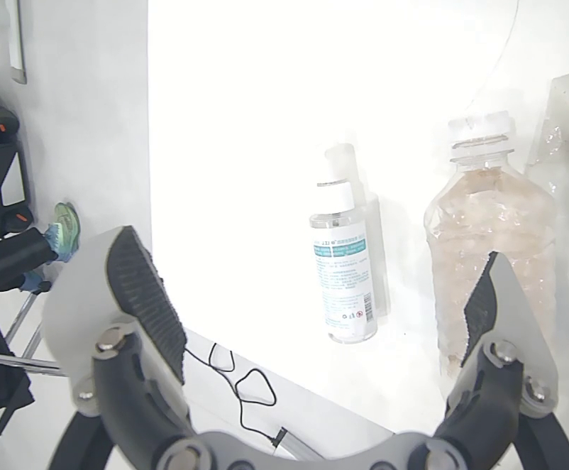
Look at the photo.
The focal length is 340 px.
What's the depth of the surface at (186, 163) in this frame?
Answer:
32.0 cm
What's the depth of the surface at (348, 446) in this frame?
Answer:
114.0 cm
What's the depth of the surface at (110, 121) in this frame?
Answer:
126.7 cm
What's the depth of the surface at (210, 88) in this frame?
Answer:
28.4 cm
